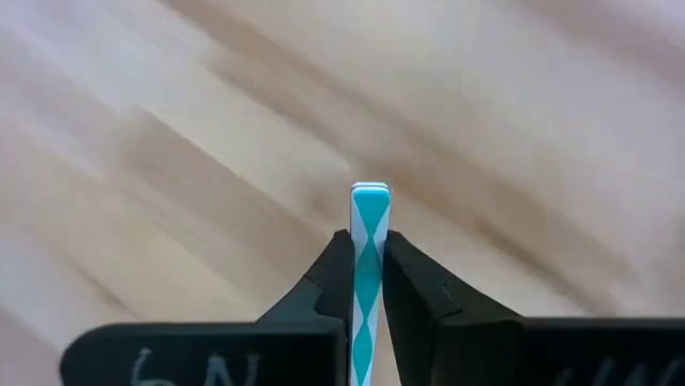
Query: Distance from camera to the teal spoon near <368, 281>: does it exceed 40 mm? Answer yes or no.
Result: yes
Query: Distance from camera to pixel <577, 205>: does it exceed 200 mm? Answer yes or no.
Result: no
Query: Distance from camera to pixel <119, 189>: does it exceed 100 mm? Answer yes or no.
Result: yes
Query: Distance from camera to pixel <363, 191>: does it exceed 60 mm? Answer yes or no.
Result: yes
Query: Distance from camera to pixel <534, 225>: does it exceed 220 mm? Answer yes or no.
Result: no
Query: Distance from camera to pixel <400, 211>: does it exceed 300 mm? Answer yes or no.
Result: no
